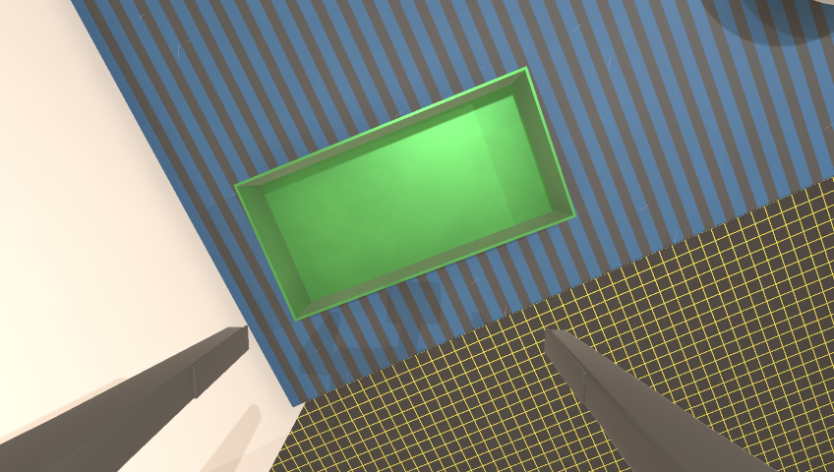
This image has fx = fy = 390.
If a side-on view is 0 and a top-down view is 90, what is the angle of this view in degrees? 81°
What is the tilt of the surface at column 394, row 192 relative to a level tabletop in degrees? 0°
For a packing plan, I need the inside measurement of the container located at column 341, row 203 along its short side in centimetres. 11 centimeters
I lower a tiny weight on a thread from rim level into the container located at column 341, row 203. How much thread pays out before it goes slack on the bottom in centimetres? 4 centimeters
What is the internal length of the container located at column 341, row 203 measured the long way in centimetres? 23 centimeters
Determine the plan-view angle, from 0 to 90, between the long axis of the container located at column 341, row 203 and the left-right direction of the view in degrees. 21°
